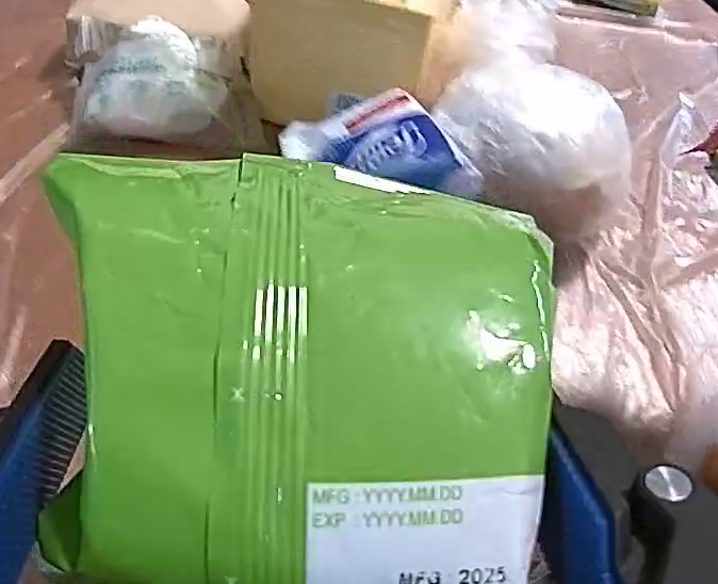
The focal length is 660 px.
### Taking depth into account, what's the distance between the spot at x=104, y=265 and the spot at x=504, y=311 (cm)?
5.6 cm

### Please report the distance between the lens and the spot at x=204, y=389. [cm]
8.0 cm

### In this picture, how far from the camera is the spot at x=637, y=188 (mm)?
292 mm

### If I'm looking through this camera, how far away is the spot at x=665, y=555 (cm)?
6.7 cm

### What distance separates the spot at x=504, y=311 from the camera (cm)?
9.1 cm

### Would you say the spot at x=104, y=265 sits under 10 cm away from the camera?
yes

